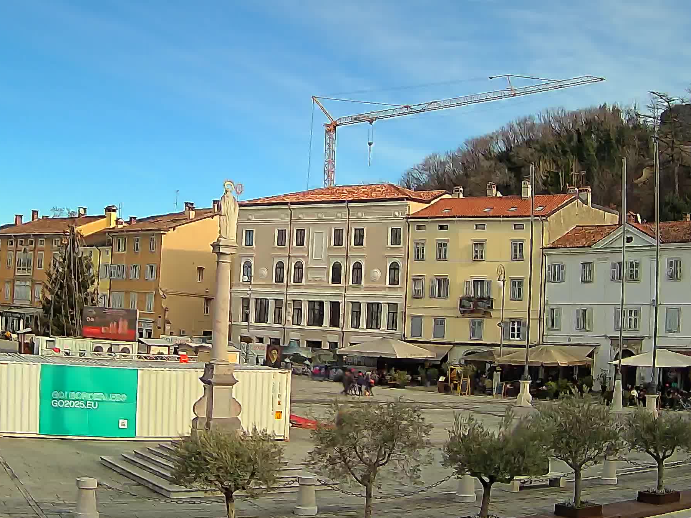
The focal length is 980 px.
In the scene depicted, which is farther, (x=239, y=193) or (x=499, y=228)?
(x=499, y=228)

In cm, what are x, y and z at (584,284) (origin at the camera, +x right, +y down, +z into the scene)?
(1426, 148, 6014)

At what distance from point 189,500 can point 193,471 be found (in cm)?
693

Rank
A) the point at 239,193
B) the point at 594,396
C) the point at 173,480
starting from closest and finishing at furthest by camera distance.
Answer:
the point at 173,480
the point at 594,396
the point at 239,193

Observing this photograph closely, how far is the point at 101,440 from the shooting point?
1202 inches

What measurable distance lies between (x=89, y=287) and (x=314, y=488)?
169 feet

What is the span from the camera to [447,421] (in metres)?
38.5

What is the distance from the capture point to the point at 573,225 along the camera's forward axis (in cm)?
6542

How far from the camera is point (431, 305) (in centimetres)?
6565

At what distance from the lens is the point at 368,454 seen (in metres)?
17.0

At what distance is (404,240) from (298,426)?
31.7 metres

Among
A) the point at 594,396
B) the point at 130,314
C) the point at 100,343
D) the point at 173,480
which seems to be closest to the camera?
the point at 173,480

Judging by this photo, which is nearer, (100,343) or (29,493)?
(29,493)

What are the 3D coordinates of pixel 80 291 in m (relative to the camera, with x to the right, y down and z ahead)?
(-17.72, 2.18, 64.63)

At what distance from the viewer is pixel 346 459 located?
1702cm

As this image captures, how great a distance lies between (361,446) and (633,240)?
4476 centimetres

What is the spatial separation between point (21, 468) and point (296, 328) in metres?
45.7

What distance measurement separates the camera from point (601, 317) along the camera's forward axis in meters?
59.4

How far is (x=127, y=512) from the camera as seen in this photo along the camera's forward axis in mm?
20125

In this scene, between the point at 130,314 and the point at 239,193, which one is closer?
the point at 239,193

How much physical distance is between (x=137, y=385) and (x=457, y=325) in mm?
36793

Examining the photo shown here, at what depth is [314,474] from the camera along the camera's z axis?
2506 cm

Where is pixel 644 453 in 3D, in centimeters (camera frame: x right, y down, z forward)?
(849, 552, 2891)
